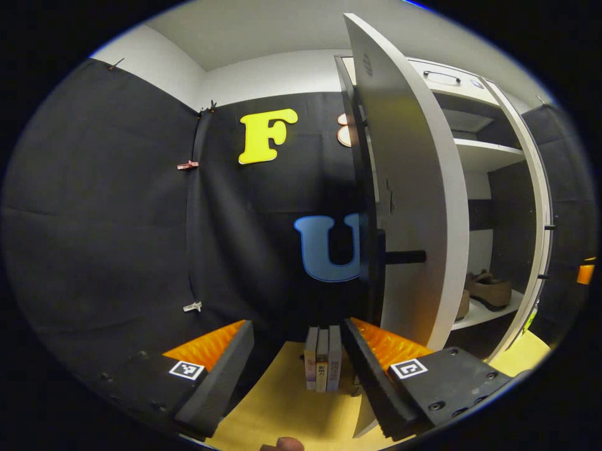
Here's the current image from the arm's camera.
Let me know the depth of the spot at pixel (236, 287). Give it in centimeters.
84.7 centimeters or so.

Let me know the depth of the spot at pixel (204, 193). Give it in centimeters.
83.5 centimeters or so.

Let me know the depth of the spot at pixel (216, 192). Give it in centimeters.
83.8 centimeters or so.

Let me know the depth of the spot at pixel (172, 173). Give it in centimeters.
71.6 centimeters or so.

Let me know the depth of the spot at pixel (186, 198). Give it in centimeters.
80.1 centimeters or so.

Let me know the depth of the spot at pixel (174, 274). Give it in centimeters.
70.0 centimeters or so.

